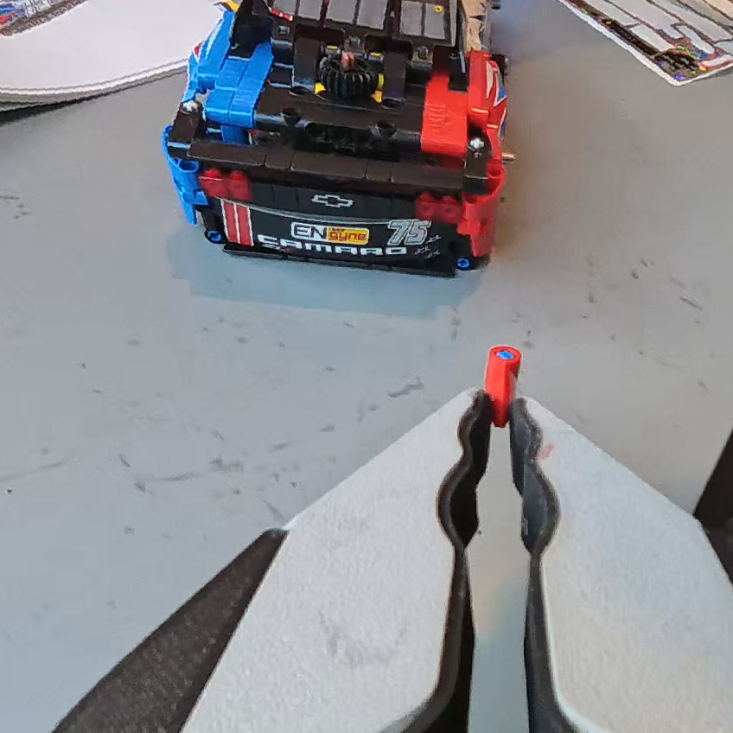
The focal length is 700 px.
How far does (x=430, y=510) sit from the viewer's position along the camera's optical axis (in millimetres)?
97

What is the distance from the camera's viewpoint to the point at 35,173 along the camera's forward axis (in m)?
0.33

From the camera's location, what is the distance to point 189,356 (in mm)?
255

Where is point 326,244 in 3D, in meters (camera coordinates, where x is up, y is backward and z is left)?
(0.042, -0.277, 0.011)

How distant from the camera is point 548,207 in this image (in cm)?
32.1

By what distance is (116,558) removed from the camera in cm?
20.1

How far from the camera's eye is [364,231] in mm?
271

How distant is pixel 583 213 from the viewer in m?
0.32

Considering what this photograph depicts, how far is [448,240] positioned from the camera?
272 millimetres

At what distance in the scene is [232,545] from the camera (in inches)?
7.98
